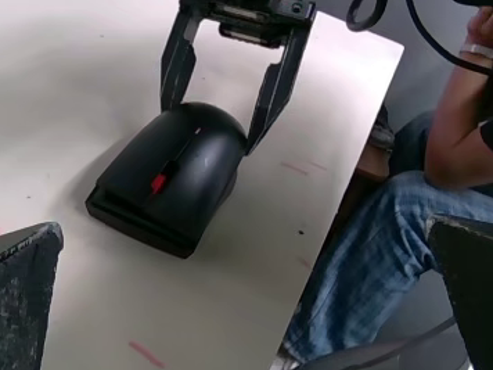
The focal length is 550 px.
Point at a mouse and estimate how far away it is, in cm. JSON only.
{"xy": [161, 190], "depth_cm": 25.9}
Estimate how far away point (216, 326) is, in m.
0.23
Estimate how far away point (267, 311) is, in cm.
24.9
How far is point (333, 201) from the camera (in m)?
0.34
